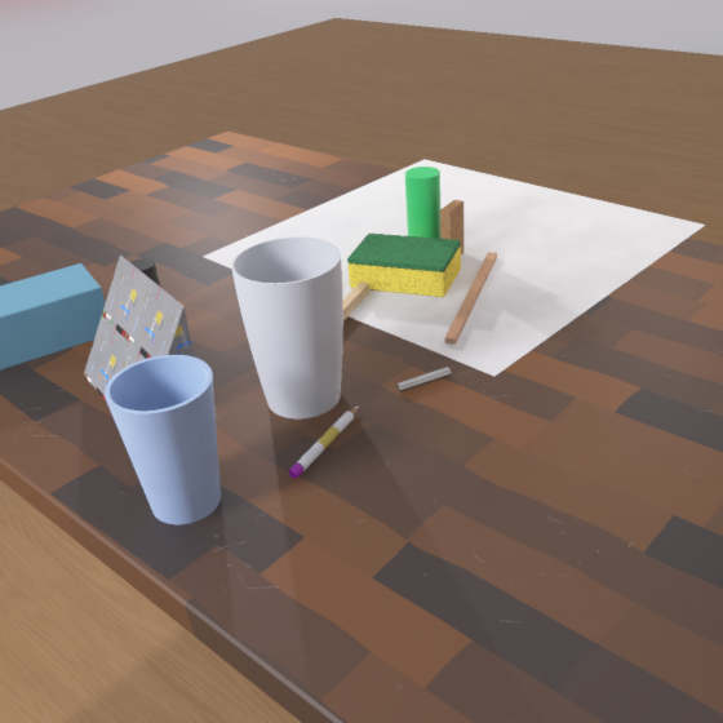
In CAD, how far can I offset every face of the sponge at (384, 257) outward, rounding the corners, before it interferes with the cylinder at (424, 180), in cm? approximately 2 cm
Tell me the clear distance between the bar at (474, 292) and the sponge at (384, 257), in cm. approximately 2 cm
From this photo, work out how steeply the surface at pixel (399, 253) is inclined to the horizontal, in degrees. approximately 0 degrees
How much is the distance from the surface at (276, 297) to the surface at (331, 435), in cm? approximately 11 cm
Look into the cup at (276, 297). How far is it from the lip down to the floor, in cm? approximately 12 cm
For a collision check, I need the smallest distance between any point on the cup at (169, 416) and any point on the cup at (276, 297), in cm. approximately 7 cm
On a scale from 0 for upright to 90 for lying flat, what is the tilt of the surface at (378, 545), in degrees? approximately 90 degrees
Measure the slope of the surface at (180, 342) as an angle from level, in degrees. approximately 89 degrees
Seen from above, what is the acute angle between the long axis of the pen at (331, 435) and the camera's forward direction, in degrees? approximately 33 degrees
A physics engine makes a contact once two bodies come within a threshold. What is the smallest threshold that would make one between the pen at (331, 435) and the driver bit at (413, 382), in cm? approximately 4 cm
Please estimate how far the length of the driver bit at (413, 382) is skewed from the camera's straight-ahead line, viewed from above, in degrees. approximately 67 degrees
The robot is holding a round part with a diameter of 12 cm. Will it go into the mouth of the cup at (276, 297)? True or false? false
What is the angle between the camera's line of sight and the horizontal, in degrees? approximately 32 degrees
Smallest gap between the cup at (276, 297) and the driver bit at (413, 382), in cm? approximately 5 cm
